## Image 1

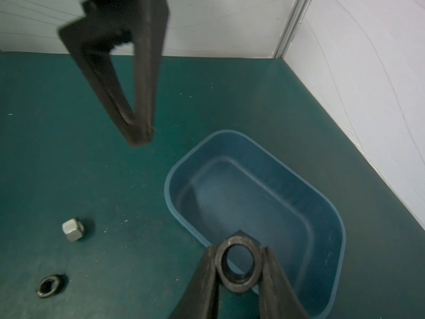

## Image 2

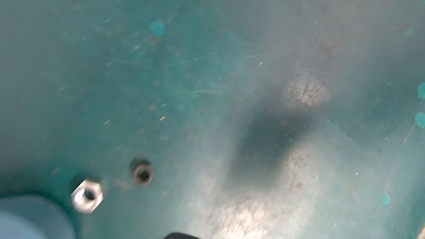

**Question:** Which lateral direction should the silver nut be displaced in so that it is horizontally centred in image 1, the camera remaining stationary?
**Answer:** right

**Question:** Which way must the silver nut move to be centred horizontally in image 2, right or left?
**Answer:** right

